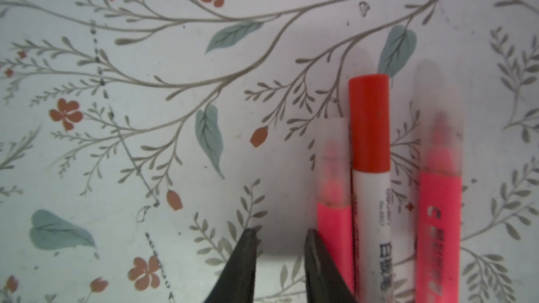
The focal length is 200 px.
Report the pink pen at pixel (441, 122)'s offset above or below the gripper's aim line in the end effector's frame.
Options: 48 millimeters up | 48 millimeters down
=> 48 millimeters up
